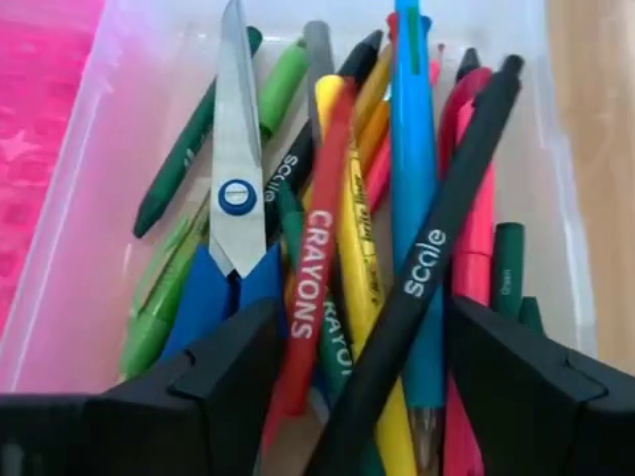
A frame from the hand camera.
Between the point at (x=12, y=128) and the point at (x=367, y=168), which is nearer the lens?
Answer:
the point at (x=367, y=168)
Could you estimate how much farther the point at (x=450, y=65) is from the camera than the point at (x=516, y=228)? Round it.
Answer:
0.05 m
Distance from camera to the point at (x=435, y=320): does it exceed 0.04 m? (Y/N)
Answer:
Y
